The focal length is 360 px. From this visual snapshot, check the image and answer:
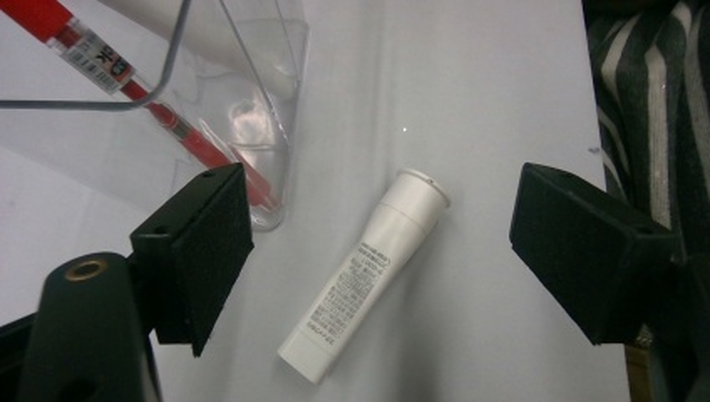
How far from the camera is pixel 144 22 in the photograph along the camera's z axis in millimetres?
117

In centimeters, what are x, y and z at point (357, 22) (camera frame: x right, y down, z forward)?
(0.2, -10.2, 20.7)

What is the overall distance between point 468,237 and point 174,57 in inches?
5.19

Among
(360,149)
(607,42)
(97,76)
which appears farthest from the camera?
(607,42)

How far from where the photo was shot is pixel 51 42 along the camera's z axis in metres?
0.101

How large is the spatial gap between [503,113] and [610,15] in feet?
0.594

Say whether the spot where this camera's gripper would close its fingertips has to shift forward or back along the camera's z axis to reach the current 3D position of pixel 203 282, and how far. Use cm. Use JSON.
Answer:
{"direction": "back", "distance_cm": 3.5}

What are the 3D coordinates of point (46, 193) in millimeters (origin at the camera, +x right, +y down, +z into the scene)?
(-161, -4, 188)

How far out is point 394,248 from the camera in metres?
0.141

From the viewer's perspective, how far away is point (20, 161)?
19.5 centimetres

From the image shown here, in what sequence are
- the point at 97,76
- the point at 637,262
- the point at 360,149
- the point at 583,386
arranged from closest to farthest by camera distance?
the point at 637,262 → the point at 97,76 → the point at 583,386 → the point at 360,149

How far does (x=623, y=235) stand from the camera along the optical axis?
69 millimetres

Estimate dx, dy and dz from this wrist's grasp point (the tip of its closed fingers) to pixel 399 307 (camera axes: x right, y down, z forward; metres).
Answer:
(0.009, 0.044, 0.044)

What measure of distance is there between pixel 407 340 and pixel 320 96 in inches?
5.04

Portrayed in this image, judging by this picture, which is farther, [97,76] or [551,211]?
[97,76]

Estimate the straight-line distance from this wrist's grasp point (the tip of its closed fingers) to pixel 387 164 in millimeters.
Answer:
69

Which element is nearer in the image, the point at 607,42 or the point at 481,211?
the point at 481,211

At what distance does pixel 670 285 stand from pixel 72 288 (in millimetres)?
108

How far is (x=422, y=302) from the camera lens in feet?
0.510

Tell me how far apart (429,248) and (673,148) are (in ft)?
0.484

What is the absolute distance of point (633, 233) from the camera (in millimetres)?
67

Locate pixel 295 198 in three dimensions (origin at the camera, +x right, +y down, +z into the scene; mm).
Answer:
(-29, -1, 176)

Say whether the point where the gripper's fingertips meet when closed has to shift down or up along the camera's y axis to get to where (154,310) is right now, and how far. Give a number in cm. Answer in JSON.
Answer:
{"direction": "down", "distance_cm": 2.0}

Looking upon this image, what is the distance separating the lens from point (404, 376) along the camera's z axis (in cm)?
14.7

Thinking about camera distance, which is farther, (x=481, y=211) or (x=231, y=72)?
(x=481, y=211)

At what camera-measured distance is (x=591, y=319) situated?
77 mm

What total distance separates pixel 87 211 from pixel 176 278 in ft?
0.501
